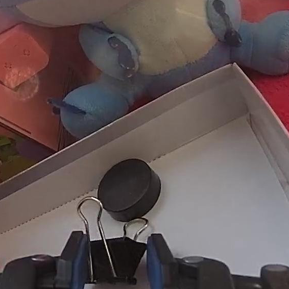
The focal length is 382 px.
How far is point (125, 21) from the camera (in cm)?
19.7
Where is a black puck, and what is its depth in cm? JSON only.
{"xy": [130, 190], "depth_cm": 19.1}
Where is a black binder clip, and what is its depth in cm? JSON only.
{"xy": [116, 259], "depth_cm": 15.3}
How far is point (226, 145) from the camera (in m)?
0.188
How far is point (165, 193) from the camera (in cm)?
19.0
